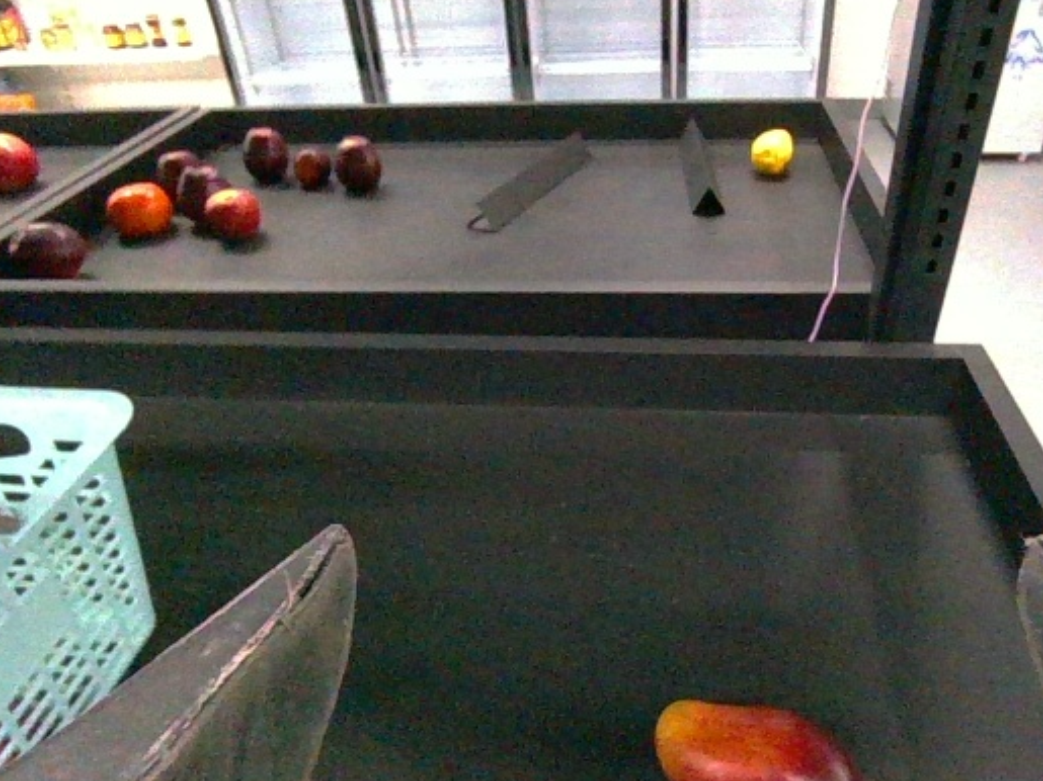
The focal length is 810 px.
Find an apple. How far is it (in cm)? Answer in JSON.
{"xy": [5, 162], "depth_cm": 132.3}
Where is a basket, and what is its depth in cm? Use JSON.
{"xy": [63, 618], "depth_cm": 49.6}
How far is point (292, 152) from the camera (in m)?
1.47
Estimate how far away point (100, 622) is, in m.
0.53
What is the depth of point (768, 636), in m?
0.58
